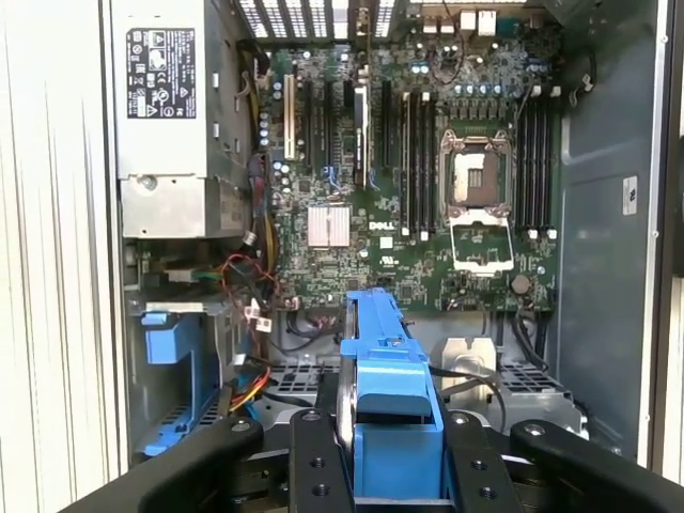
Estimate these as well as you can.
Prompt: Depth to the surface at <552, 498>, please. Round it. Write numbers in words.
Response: Ten centimetres.

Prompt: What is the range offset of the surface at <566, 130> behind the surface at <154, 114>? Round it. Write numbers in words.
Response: Fourteen centimetres.

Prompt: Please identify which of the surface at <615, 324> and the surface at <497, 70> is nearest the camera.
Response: The surface at <615, 324>.

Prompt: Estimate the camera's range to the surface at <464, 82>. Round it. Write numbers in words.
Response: Forty-five centimetres.

